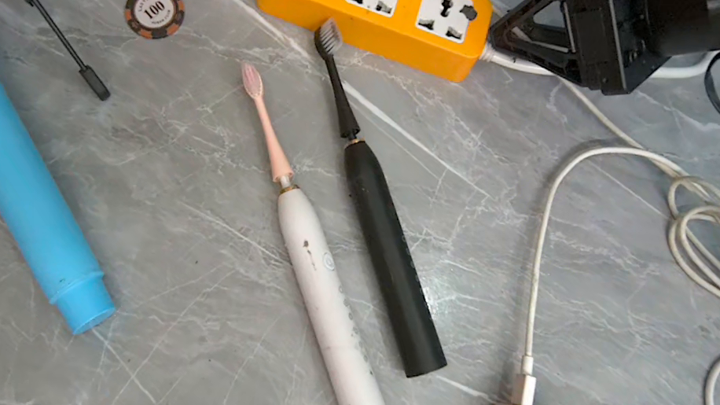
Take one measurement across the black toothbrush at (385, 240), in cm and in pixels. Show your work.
Physical size ≈ 21.6 cm
Edge pixels: (319, 29), (427, 373)
Size in the image = √((427 − 319)² + (373 − 29)²) = 361 px
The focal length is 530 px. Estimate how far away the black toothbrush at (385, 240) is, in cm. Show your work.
Depth = focal length × physical size / size in the image = 530 × 21.6 / 361 = 31.7 cm
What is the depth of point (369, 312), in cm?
32.2
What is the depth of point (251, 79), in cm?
33.8
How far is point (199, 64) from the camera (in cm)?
35.9
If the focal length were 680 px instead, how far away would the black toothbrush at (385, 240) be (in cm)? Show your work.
Depth = focal length × physical size / size in the image = 680 × 21.6 / 361 = 40.7 cm
